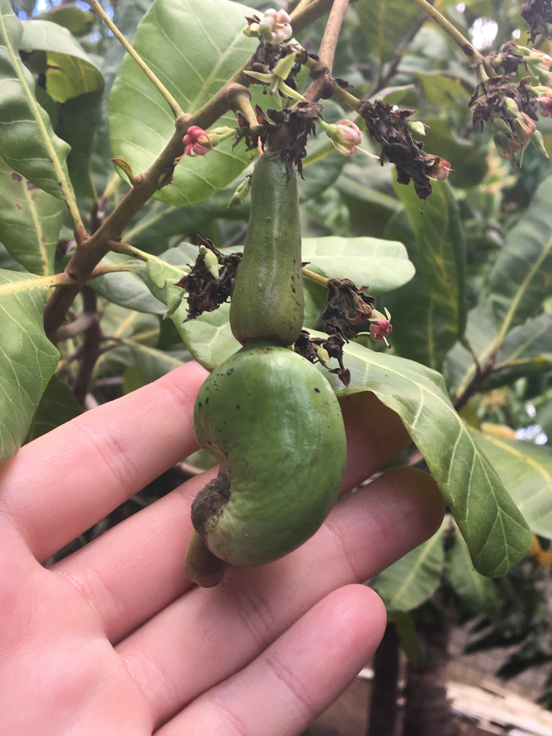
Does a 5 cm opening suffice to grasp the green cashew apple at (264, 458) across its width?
yes
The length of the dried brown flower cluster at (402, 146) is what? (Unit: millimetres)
22 mm
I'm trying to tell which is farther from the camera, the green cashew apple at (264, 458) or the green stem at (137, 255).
the green stem
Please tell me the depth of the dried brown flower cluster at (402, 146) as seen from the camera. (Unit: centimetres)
15.7 cm
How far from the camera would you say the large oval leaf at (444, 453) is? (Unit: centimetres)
16.8 cm
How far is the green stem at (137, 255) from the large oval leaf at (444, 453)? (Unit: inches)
3.3 in
